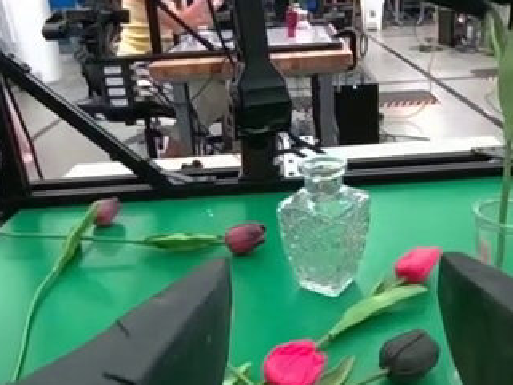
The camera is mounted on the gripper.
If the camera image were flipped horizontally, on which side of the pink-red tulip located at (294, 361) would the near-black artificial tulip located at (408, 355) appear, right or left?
left
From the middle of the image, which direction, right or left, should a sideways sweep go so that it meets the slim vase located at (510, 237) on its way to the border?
right
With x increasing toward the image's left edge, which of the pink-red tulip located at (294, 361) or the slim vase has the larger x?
the pink-red tulip
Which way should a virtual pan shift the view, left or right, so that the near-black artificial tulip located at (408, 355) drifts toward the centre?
right
